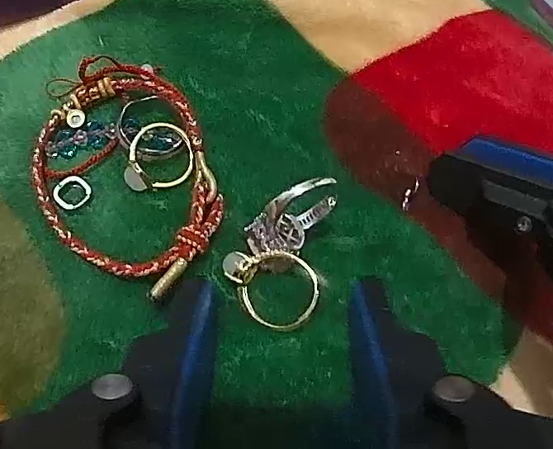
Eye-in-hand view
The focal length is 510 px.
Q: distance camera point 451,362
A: About 12.9 cm.
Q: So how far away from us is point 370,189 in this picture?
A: Maybe 15.1 cm.
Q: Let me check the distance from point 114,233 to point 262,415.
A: 6.0 cm or so.
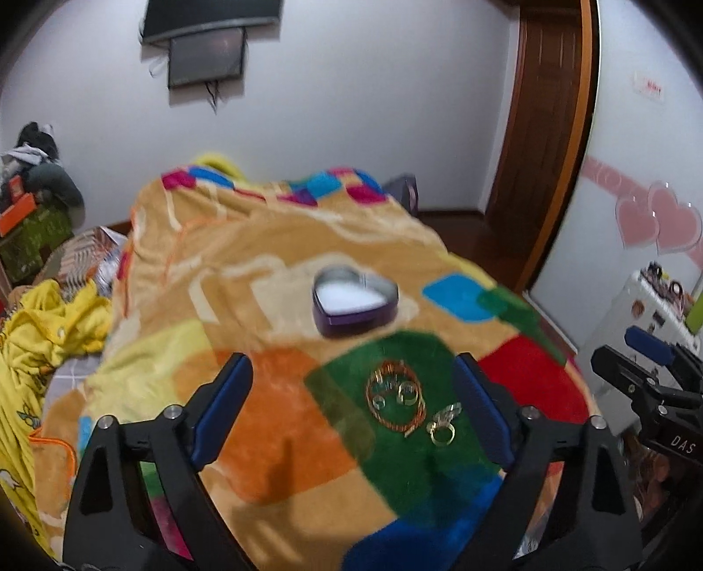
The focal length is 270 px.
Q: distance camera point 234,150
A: About 123.7 cm.
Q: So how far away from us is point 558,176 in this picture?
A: Maybe 130.0 cm.
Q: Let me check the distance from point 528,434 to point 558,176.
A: 196.5 cm or so.
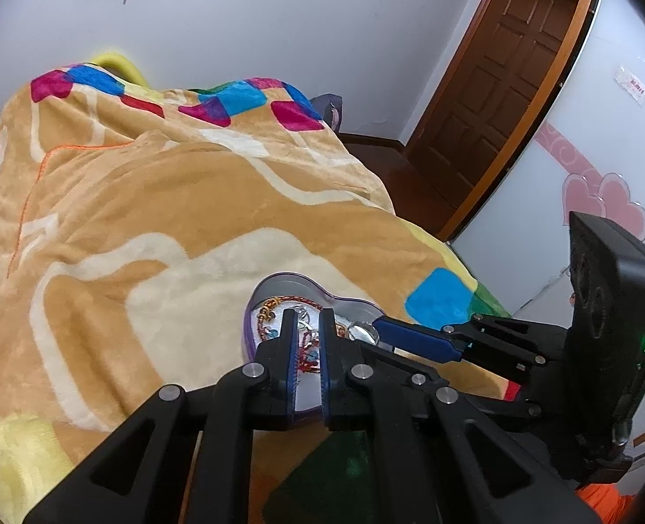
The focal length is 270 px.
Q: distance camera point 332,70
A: About 128.2 cm.
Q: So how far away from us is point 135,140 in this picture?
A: Maybe 26.9 cm.
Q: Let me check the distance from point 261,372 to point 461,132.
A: 200.4 cm or so.
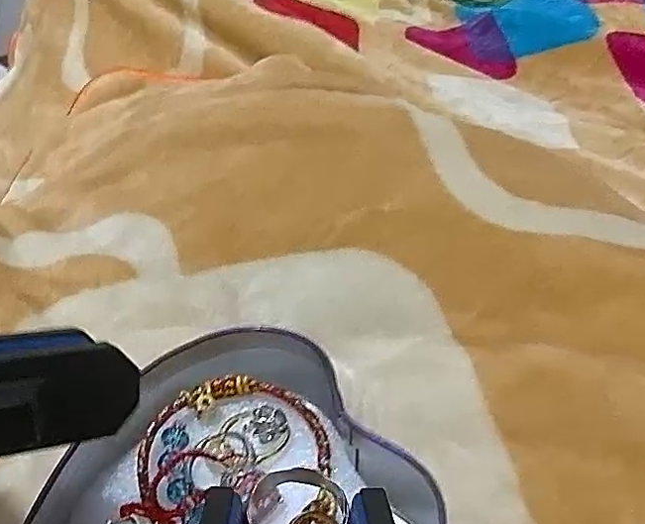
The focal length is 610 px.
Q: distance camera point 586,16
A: About 55.3 cm.
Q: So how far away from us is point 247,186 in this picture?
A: Maybe 25.5 cm.
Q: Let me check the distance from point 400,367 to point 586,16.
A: 52.3 cm or so.
